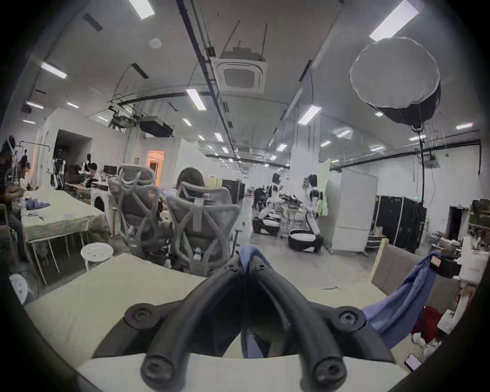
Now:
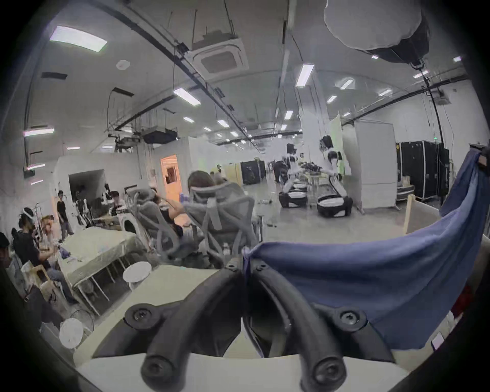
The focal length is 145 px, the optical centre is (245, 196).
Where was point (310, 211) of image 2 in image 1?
[280, 241]
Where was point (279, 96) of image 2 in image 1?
[278, 128]
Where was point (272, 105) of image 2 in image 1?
[269, 134]
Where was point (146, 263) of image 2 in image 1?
[108, 246]
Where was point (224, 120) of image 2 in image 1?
[221, 134]
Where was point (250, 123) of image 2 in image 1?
[243, 145]
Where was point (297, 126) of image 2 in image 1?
[286, 160]
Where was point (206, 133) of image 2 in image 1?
[198, 141]
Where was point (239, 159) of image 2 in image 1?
[221, 175]
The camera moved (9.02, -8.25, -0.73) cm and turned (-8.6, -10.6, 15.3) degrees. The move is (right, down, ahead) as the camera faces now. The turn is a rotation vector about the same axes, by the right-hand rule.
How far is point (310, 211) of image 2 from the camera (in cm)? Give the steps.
Match in image 1: (280, 241)
Lens distortion: too large to triangulate
Depth by eye: about 298.4 cm
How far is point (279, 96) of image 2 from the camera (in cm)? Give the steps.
Match in image 1: (278, 128)
Lens distortion: too large to triangulate
Depth by eye: about 533.8 cm
